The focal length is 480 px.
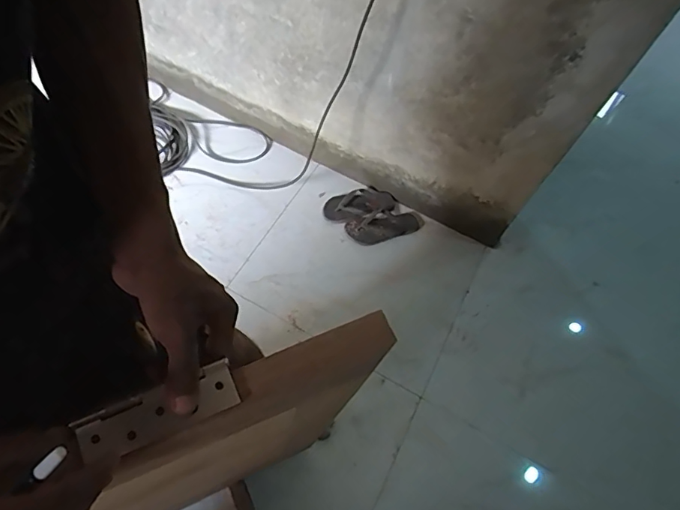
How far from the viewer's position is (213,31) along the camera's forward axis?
1367 millimetres

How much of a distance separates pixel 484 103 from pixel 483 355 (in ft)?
2.139

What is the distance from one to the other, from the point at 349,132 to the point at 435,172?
10.64 inches

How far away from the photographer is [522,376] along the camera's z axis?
132.0 cm

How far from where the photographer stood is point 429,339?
4.333 ft

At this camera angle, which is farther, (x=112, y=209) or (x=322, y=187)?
(x=322, y=187)

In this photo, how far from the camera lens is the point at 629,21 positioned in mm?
890

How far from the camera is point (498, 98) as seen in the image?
3.603 ft

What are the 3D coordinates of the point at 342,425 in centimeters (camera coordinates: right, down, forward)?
(0.5, 41.4, 118.0)

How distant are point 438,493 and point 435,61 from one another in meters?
0.984

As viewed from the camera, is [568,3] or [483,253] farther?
[483,253]

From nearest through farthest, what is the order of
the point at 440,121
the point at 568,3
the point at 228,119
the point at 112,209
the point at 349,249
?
the point at 112,209
the point at 568,3
the point at 440,121
the point at 349,249
the point at 228,119

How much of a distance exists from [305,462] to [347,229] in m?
0.653

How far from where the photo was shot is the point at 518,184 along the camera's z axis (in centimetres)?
125.2

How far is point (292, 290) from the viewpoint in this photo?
133.8 cm

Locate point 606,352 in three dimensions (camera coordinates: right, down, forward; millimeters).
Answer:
(712, 262, 1348)

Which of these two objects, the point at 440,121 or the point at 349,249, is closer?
the point at 440,121

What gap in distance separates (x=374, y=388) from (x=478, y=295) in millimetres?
422

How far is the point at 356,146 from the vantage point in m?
1.440

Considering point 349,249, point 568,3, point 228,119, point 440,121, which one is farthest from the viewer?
point 228,119

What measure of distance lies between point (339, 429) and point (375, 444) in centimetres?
9.4

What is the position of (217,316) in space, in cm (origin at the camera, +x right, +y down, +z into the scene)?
(-10.7, 5.4, 41.4)

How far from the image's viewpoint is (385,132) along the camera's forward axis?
132.9cm
